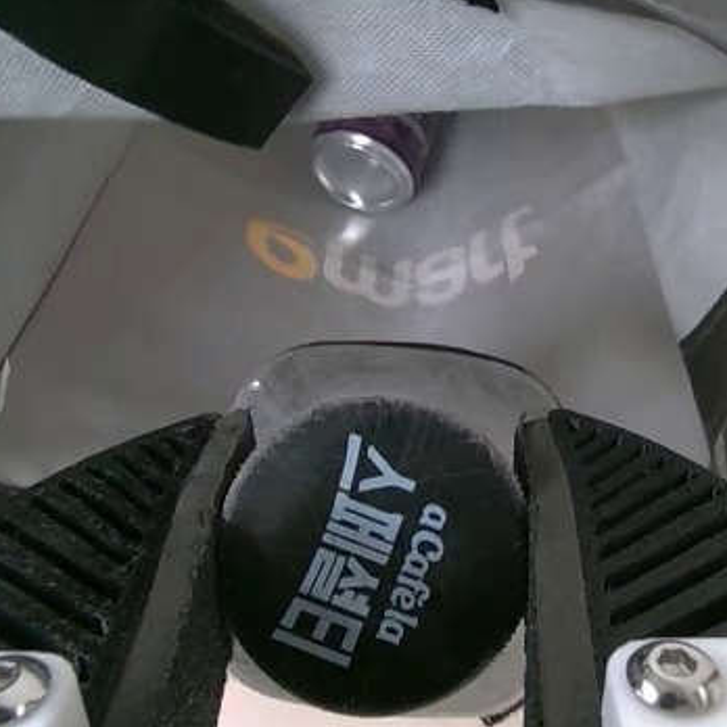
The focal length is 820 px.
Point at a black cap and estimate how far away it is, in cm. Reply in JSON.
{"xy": [370, 554], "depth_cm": 9.5}
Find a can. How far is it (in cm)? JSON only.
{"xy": [364, 166], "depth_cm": 40.0}
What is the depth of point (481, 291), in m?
0.382
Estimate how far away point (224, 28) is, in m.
0.164
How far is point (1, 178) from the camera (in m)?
0.261
